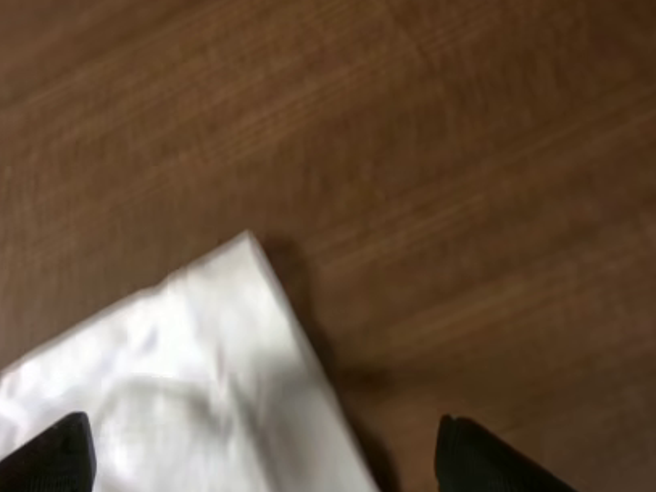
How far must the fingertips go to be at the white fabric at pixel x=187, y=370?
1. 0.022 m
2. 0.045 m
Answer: 2
